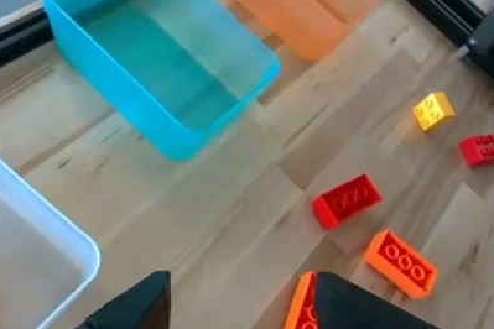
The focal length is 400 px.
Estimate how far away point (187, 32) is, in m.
0.417
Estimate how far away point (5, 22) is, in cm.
35.6
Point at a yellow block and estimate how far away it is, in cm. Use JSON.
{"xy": [435, 108], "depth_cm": 46.9}
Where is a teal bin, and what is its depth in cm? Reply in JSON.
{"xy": [165, 52], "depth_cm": 41.5}
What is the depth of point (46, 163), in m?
0.339
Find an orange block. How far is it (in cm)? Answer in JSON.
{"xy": [393, 257], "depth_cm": 37.9}
